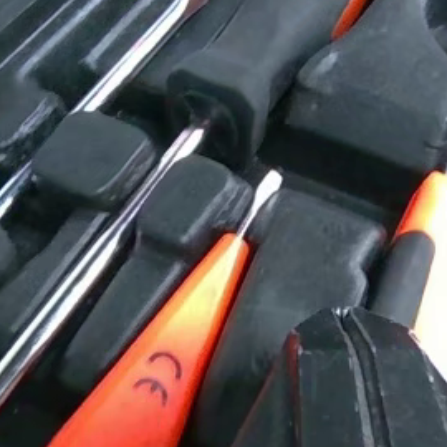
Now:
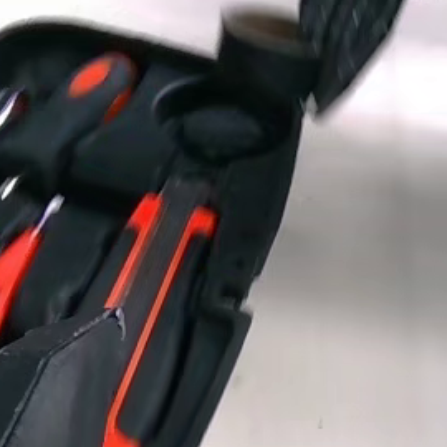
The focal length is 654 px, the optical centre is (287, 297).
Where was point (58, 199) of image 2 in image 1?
[276, 172]
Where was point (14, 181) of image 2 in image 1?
[199, 131]
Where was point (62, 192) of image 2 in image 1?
[279, 153]
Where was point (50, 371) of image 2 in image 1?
on the gripper
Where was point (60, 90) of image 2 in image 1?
out of view
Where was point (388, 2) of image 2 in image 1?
out of view
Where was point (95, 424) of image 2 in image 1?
on the gripper
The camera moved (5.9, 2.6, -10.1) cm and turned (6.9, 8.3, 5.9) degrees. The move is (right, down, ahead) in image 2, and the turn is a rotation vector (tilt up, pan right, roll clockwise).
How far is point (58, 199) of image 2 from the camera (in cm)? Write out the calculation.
In image 1: (276, 172)
Lens distortion: small
Corrected for the turn = (276, 172) rotated by (-6.9, -8.3, -5.9) degrees = (172, 258)
Shift in x = 172 - 58 = 114 px
Pixels from centre = 172 - 287 = -115 px
Depth = (focal length × move right - pixels from centre × move ahead) / shift = (654 × 5.9 - (-115) × (-10.1)) / 114 = (3858.6 - 1161.5) / 114 = 2697.1 / 114 = 23.7 cm
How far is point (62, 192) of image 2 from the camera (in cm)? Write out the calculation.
In image 1: (279, 153)
Lens distortion: small
Corrected for the turn = (279, 153) rotated by (-6.9, -8.3, -5.9) degrees = (174, 239)
Shift in x = 174 - 62 = 112 px
Pixels from centre = 174 - 287 = -113 px
Depth = (focal length × move right - pixels from centre × move ahead) / shift = (654 × 5.9 - (-113) × (-10.1)) / 112 = (3858.6 - 1141.3) / 112 = 2717.3 / 112 = 24.3 cm
